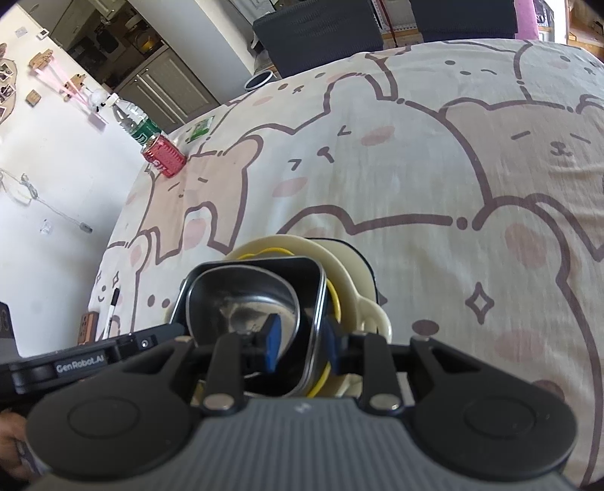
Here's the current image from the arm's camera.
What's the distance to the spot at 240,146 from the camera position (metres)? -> Looks like 0.49 meters.
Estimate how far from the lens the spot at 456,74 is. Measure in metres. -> Looks like 0.34 meters.
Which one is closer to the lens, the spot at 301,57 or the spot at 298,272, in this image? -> Going with the spot at 298,272.
